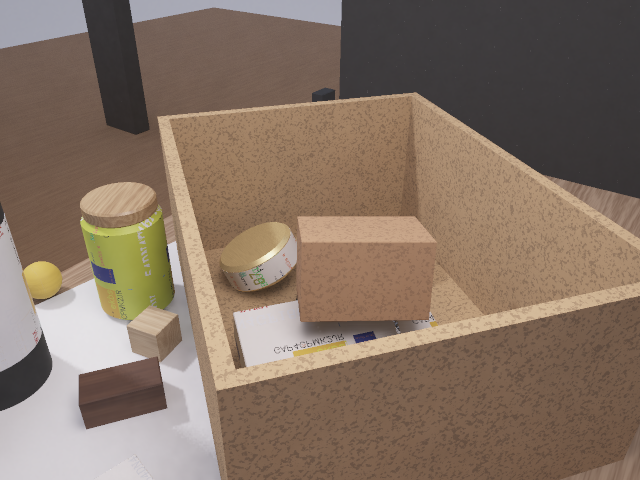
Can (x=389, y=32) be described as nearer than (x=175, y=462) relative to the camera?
No

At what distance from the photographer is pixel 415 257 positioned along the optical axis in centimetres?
44.4

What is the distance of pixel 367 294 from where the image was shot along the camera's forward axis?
0.451 meters

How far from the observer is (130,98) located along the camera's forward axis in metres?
2.881

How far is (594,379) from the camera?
0.363m

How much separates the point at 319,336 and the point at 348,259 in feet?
0.267

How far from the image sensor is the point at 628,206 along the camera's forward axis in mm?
789

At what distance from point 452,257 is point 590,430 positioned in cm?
25.8

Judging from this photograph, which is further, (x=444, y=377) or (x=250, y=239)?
(x=250, y=239)

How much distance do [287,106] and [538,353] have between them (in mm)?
397

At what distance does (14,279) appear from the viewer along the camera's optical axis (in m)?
0.445

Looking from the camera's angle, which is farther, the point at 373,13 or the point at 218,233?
the point at 373,13

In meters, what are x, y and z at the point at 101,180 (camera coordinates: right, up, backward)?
(-0.979, 0.267, -2.512)

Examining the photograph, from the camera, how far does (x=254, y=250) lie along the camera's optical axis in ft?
1.928

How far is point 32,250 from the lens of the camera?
6.624 feet

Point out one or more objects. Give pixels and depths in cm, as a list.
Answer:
- block (154, 333): 50.4 cm
- box (364, 268): 44.3 cm

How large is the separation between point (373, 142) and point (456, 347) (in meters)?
0.408

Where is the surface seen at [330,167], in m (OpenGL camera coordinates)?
(0.013, 0.087, -0.671)
